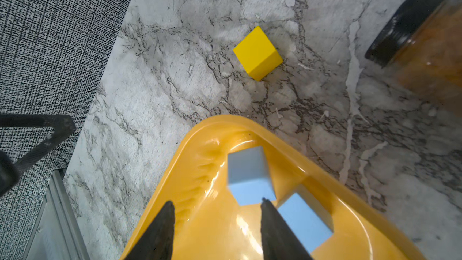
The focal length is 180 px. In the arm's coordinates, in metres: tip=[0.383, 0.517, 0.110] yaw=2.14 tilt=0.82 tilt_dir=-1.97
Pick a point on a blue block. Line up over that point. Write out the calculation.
Blue block: at (250, 184)
Spot straight below the gripper: (252, 193)
Error right in the picture ≈ 0.001 m
Error up in the picture ≈ 0.008 m
Picture right, in the arm's axes = (cos(yaw), sin(yaw)) = (cos(2.14), sin(2.14)) = (-0.539, 0.842)
Picture up, in the arm's axes = (-sin(yaw), cos(yaw)) = (-0.842, -0.539)
Move = error right * picture right + error up * picture up = 0.001 * (-0.539, 0.842) + 0.008 * (-0.842, -0.539) = (-0.007, -0.003) m
Goal = tip + move = (0.383, 0.517) + (-0.007, -0.003) = (0.376, 0.514) m
Distance to move = sqrt((-0.007)^2 + (-0.003)^2) = 0.008 m
Lined up already (within 0.02 m)? 0.008 < 0.02, so yes
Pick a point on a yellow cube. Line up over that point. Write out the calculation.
Yellow cube: at (257, 54)
Spot straight below the gripper: (252, 193)
Error right in the picture ≈ 0.003 m
Error up in the picture ≈ 0.109 m
Picture right, in the arm's axes = (cos(yaw), sin(yaw)) = (cos(2.14), sin(2.14)) = (-0.539, 0.842)
Picture up, in the arm's axes = (-sin(yaw), cos(yaw)) = (-0.842, -0.539)
Move = error right * picture right + error up * picture up = 0.003 * (-0.539, 0.842) + 0.109 * (-0.842, -0.539) = (-0.093, -0.056) m
Goal = tip + move = (0.383, 0.517) + (-0.093, -0.056) = (0.290, 0.461) m
Distance to move = sqrt((-0.093)^2 + (-0.056)^2) = 0.109 m
Lined up already (within 0.02 m)? 0.109 >= 0.02, so no
